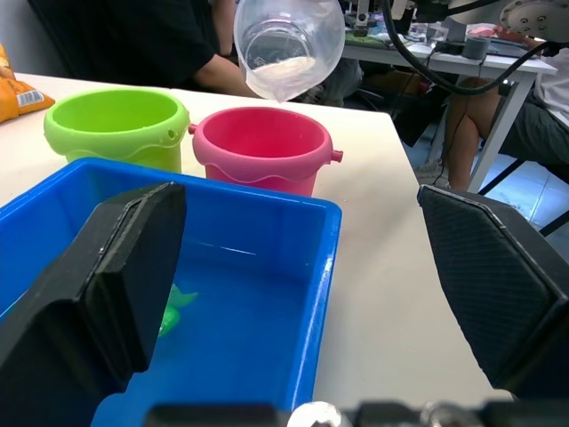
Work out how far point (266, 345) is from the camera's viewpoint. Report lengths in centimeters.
22.1 centimeters.
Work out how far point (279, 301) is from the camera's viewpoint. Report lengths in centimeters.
25.0 centimeters.
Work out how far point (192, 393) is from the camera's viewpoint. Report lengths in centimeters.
19.4 centimeters.
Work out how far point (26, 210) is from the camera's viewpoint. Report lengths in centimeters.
21.2 centimeters.
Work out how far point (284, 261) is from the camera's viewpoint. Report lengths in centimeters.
25.5 centimeters.
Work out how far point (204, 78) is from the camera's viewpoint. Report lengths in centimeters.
91.4 centimeters.
